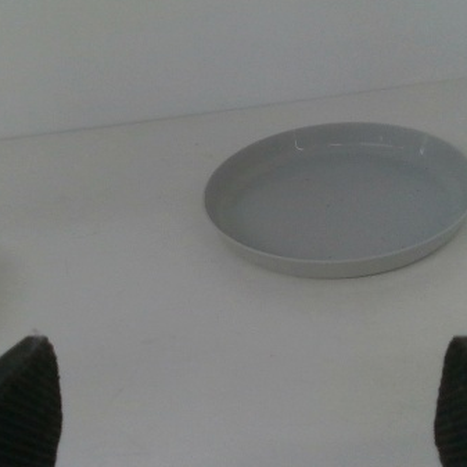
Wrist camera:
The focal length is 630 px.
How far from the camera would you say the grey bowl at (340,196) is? 17.8 inches, roughly.
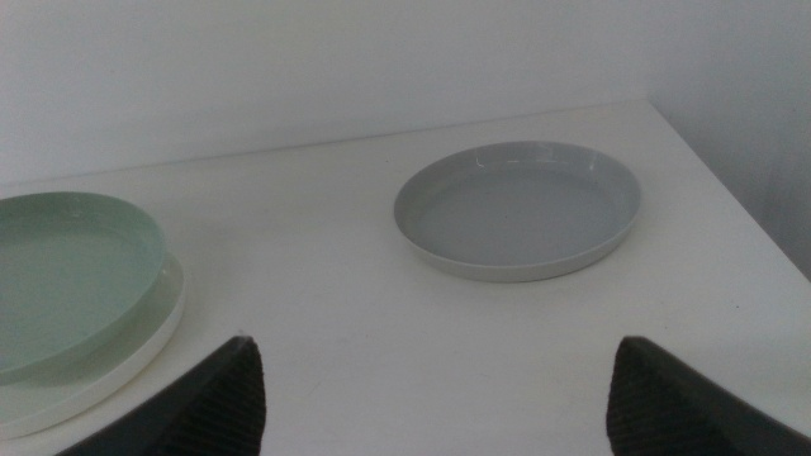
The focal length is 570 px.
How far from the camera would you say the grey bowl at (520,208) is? 17.8 inches, roughly.
